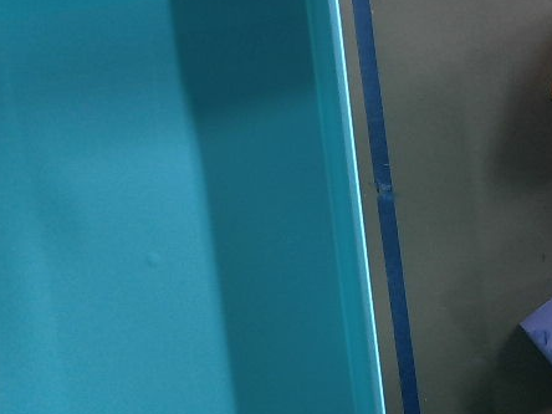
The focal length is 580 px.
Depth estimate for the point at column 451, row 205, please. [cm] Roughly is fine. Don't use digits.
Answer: Thirty-four centimetres.
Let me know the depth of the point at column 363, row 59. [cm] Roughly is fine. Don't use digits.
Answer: Thirty-four centimetres.
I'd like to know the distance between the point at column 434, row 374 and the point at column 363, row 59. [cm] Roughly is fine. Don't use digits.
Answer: Nineteen centimetres.
